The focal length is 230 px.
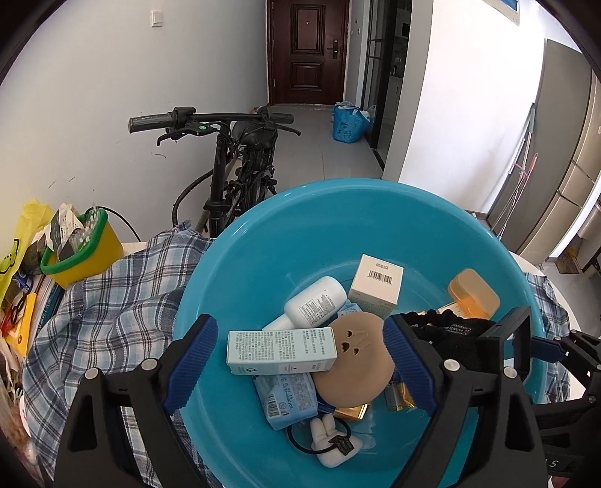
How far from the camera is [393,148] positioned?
1397 mm

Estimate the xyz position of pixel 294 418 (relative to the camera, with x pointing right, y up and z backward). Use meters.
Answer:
(-0.005, -0.131, -0.150)

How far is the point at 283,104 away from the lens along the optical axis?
10.740ft

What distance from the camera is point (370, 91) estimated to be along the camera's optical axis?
6.761 ft

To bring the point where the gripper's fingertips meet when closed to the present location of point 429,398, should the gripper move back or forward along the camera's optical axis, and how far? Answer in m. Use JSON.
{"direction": "back", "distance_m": 0.074}

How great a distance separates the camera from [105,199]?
54.5 centimetres

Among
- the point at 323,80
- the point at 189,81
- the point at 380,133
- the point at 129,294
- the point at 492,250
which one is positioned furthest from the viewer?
the point at 323,80

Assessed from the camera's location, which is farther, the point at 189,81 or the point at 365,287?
the point at 189,81

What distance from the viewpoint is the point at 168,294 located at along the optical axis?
0.222 m

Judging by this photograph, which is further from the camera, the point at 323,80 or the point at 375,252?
the point at 323,80

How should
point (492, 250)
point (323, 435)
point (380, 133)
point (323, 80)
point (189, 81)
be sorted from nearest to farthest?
point (323, 435) < point (492, 250) < point (189, 81) < point (380, 133) < point (323, 80)

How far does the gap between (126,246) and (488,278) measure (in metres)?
0.530

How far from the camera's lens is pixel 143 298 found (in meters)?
0.247

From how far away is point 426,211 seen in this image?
24.7 cm

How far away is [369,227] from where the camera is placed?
0.270m

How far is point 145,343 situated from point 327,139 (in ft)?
8.321

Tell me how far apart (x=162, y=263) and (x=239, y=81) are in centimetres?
225.5

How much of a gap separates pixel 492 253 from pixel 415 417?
0.201 metres

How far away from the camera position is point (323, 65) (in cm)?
270.2

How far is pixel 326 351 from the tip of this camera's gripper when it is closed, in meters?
0.049

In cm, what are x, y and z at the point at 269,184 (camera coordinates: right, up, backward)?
(-18.7, 42.3, -136.4)

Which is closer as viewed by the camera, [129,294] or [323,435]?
[323,435]

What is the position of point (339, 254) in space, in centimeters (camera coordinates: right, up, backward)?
(4.8, -0.1, -27.9)

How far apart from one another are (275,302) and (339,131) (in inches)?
95.84

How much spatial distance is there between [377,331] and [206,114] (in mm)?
551

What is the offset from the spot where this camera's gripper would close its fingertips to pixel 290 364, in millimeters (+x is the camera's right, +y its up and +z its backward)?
(-7, -46, -24)

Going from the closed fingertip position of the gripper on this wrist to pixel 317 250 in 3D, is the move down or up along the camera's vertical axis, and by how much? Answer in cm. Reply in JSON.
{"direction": "up", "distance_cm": 3.8}
